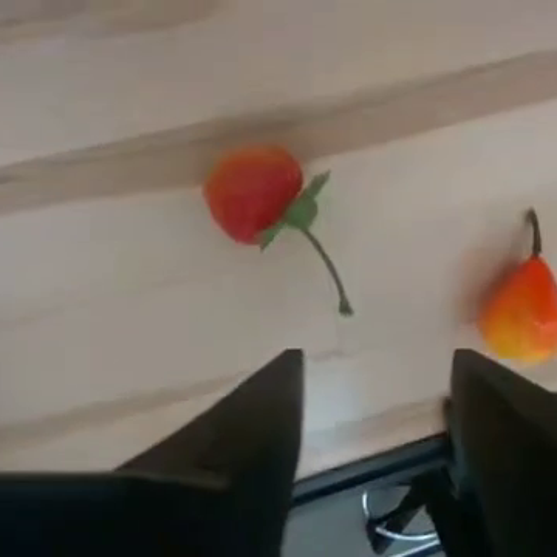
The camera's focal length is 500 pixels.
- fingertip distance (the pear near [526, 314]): 0.07 meters
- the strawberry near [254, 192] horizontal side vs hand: left
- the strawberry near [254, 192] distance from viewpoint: 0.13 meters
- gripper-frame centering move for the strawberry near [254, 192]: left 0.03 meters / up 0.03 meters
